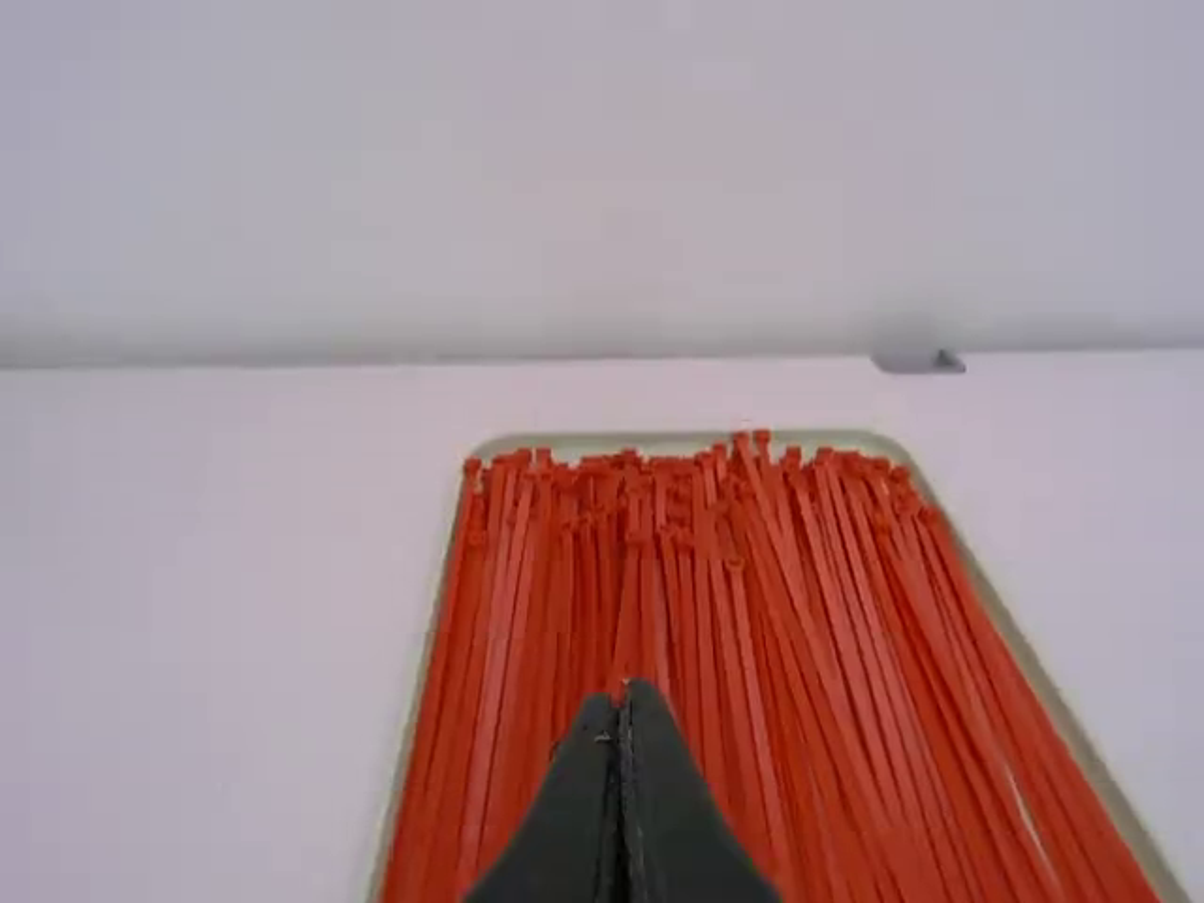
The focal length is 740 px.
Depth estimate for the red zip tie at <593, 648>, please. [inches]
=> About 12.4 inches.
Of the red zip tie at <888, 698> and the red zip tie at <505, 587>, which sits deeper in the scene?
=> Probably the red zip tie at <505, 587>.
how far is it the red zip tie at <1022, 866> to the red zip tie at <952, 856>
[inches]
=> ~0.9 inches
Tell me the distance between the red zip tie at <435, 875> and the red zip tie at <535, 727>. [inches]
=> roughly 2.4 inches
